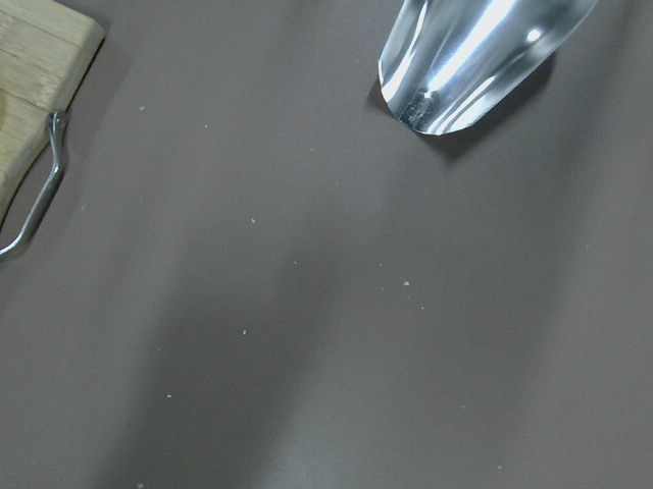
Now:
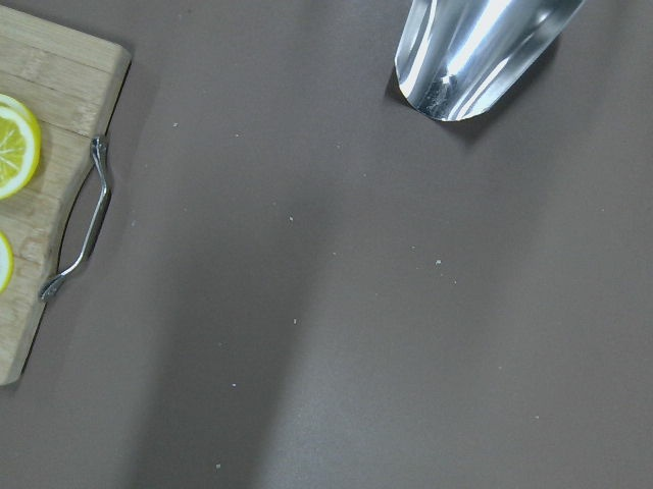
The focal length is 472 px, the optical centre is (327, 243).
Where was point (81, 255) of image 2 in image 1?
[20, 235]
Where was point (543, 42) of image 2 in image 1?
[534, 62]
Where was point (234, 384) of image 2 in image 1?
[169, 395]
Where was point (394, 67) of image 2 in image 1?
[378, 73]
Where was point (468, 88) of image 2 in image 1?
[451, 103]
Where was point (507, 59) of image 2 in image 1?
[494, 77]
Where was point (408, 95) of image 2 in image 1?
[389, 103]
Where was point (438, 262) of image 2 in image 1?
[406, 284]
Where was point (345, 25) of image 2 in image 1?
[332, 26]
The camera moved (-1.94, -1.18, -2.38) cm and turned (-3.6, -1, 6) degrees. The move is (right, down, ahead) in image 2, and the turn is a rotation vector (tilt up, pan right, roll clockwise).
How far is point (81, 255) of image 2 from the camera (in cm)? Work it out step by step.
In image 1: (20, 235)
Lens distortion: small
With the camera's turn undone = (20, 235) rotated by (3.6, 1, -6) degrees = (31, 237)
Disparity in x = 31 − 81 = -50 px
Pixels from centre = 31 − 327 = -296 px
Depth = (focal length × move right − pixels from centre × move ahead) ÷ disparity = (472 × (-1.94) − (-296) × (-2.38)) ÷ (-50) = (-915.68 − 704.48) ÷ (-50) = -1620.16 ÷ (-50) = 32.4 cm
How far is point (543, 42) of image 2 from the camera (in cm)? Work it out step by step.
In image 1: (534, 62)
Lens distortion: small
With the camera's turn undone = (534, 62) rotated by (3.6, 1, -6) degrees = (527, 3)
Disparity in y = 3 − 42 = -39 px
Pixels from centre = 3 − 243 = -240 px
Depth = (focal length × move down − pixels from centre × move ahead) ÷ disparity = (472 × (-1.18) − (-240) × (-2.38)) ÷ (-39) = (-556.96 − 571.2) ÷ (-39) = -1128.16 ÷ (-39) = 28.9 cm
